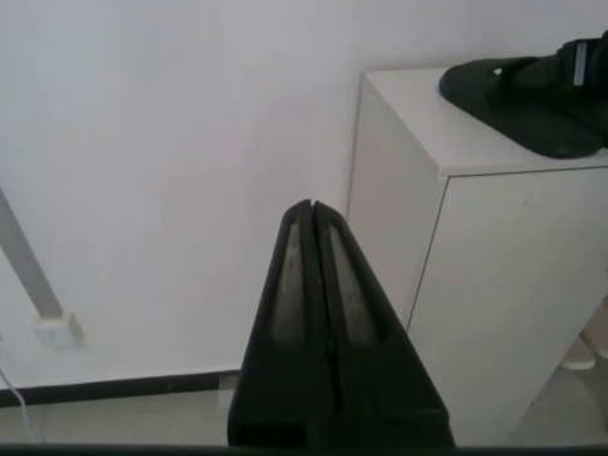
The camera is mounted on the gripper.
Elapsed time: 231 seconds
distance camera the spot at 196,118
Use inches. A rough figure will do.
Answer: 23 inches
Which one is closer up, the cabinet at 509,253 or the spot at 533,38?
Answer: The cabinet at 509,253
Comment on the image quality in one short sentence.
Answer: The image is slightly soft and grainy, with dull, even lighting.
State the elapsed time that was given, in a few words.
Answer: 231 seconds
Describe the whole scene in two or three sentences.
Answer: A black gripper points forward in the middle of the view, in a room with a plain white wall and a dark skirting board. To the right stands a white cabinet with a dark, soft-looking item on top of it. A socket box is fixed to the wall on the left, below a grey strip of trunking.
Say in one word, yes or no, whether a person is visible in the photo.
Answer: No
